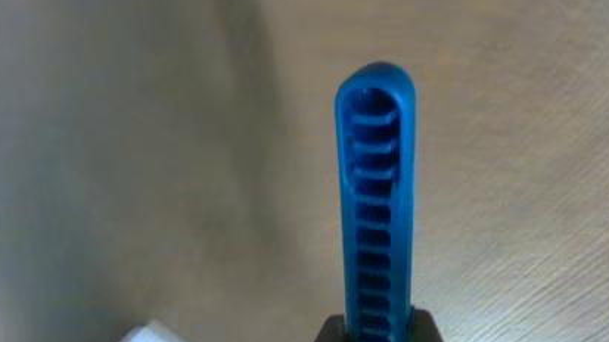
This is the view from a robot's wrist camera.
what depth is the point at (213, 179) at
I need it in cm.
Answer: 19.5 cm
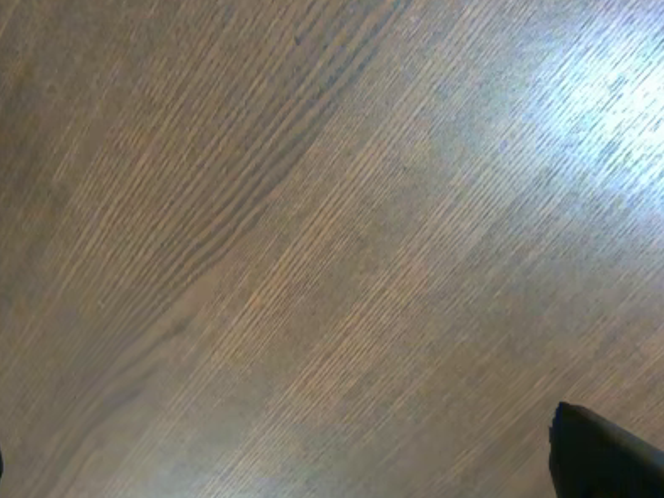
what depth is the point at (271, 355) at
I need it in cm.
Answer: 30.4 cm
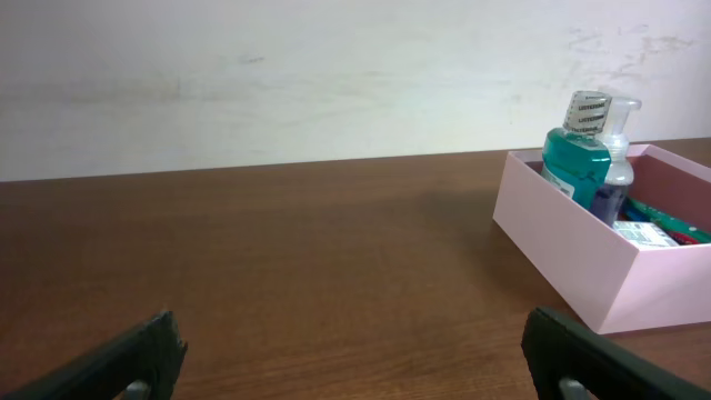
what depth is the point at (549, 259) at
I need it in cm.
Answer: 36.5 cm
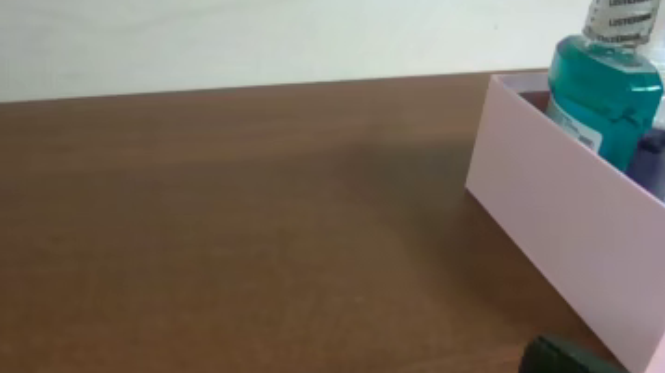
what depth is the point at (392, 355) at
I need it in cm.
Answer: 33.7 cm
